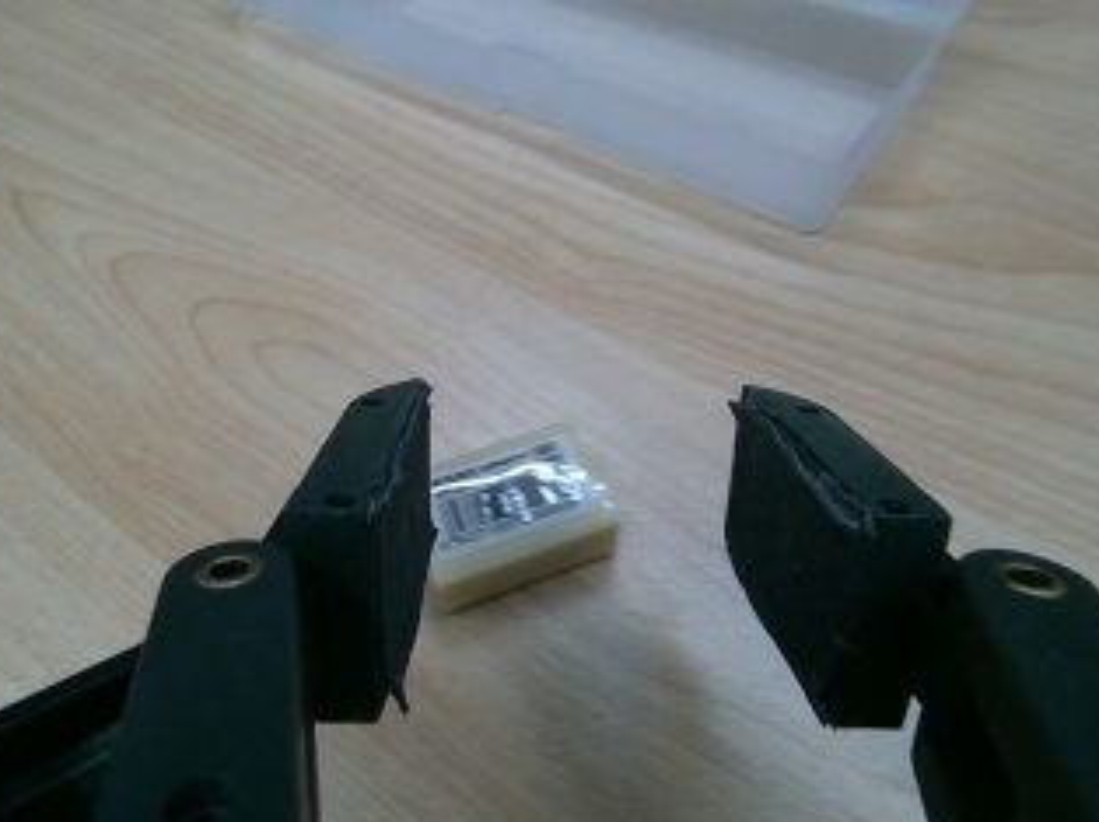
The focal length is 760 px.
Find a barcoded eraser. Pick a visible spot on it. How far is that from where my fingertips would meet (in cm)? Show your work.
Where the fingertips would meet: pixel (580, 463), depth ~ 11.2 cm
Barcoded eraser: pixel (523, 512), depth ~ 12.8 cm
Ahead = object depth - fingertip depth = 12.8 - 11.2 = 1.6 cm
Right of the fingertips ~ -0.8 cm
Down from the fingertips ~ 0.9 cm
Straight-line distance = sqrt(ahead**2 + right**2 + down**2) = sqrt(1.6**2 + (-0.8)**2 + 0.9**2) = 2.0 cm
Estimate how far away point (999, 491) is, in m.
0.14
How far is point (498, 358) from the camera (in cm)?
16.2
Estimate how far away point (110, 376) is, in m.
0.16
